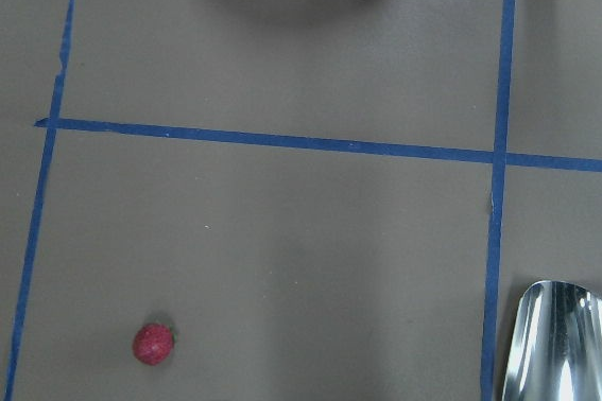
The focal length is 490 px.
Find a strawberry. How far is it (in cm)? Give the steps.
Location: (154, 340)
Endpoints: (136, 335), (169, 351)
Span in the image = sqrt((169 - 136)^2 + (351 - 335)^2) = 37 px
Real span: about 3.0 cm
Distance from the camera = focal length * real span / span in the image = 490 * 3.0 / 37 = 39.7 cm
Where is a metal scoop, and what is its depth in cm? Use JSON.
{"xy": [567, 352], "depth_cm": 36.4}
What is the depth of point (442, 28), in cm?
42.2
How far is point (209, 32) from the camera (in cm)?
44.5
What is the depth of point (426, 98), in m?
0.415
